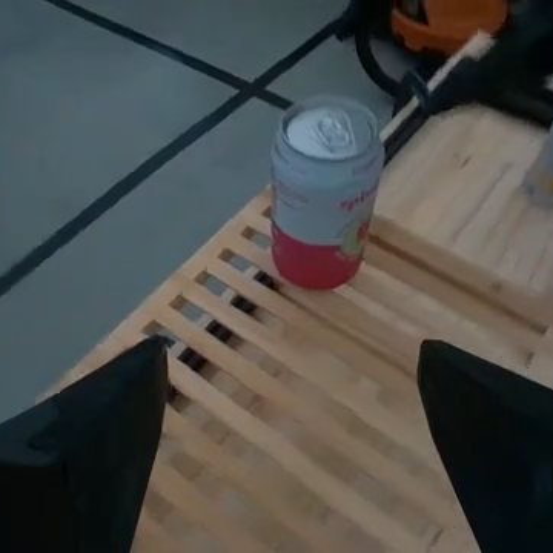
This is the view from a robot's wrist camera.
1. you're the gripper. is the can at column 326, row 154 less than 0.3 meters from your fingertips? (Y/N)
Y
